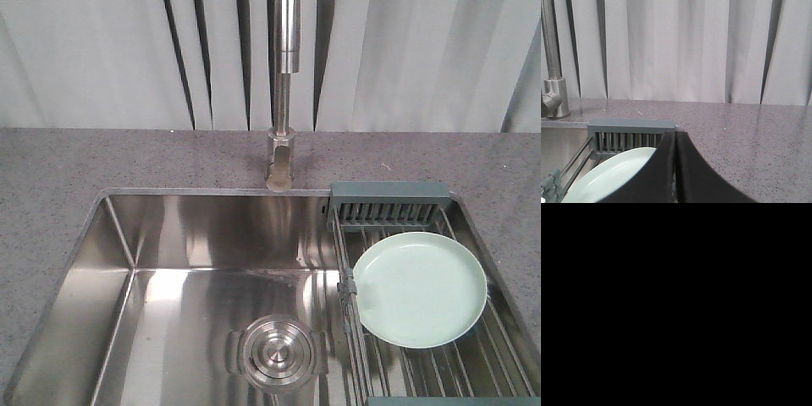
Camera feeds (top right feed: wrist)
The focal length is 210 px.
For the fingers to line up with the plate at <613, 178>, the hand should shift 11.1 centimeters left.
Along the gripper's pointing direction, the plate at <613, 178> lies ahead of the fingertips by 19.3 centimeters.
